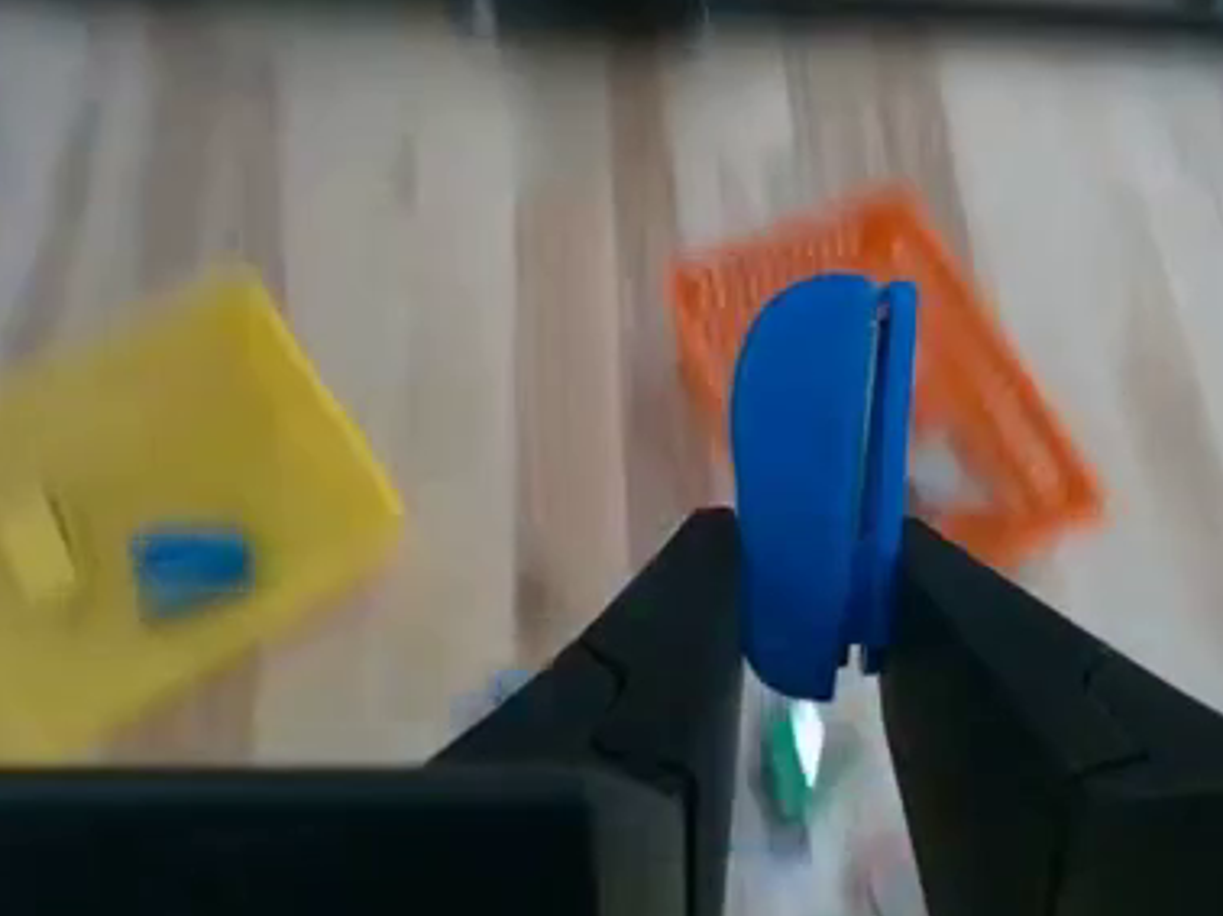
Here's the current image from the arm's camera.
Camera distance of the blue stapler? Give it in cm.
9.4 cm

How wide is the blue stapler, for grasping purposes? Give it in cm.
1.6 cm

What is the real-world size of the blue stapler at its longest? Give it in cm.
3.9 cm

